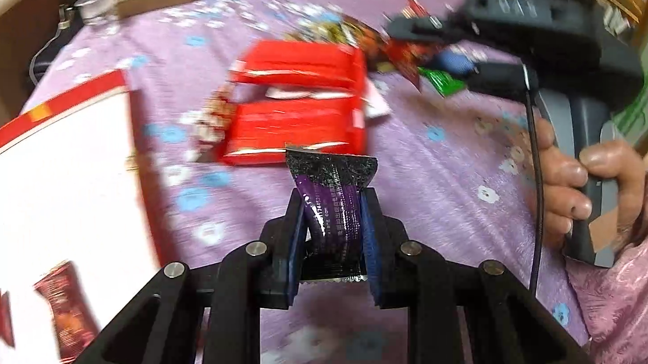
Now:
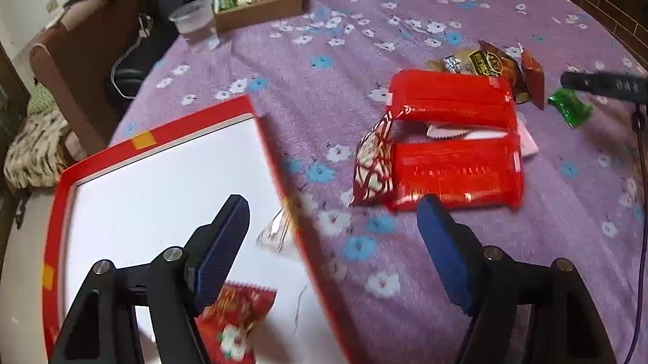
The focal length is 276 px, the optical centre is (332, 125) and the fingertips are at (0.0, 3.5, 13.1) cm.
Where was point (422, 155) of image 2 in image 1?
[261, 114]
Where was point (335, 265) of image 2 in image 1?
[171, 214]
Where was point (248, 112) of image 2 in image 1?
[123, 84]
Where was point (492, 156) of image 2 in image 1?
[329, 113]
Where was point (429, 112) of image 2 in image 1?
[271, 75]
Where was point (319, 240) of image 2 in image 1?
[161, 192]
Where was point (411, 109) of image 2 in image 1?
[254, 72]
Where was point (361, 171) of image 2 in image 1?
[200, 128]
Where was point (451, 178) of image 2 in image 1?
[285, 132]
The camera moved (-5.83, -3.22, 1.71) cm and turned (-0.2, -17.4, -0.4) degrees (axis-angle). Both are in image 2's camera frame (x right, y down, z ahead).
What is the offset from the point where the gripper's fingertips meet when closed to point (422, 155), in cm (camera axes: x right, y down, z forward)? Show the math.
In image 1: (261, 114)
Lens distortion: too large to triangulate
Depth ≈ 19.3 cm
Right of the camera ≈ 6.6 cm
Down from the camera ≈ 2.2 cm
Offset = (right, down, depth) - fingertips = (6.6, 2.2, 19.3) - (0.0, 3.5, 13.1) = (6.6, -1.3, 6.2) cm
Between the fingers? no
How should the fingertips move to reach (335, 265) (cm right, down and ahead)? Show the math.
In image 1: (171, 214)
Lens distortion: too large to triangulate
Depth ≈ 16.1 cm
Right of the camera ≈ 0.2 cm
Down from the camera ≈ 9.1 cm
Offset = (right, down, depth) - fingertips = (0.2, 9.1, 16.1) - (0.0, 3.5, 13.1) = (0.2, 5.6, 3.0) cm
Between the fingers? no
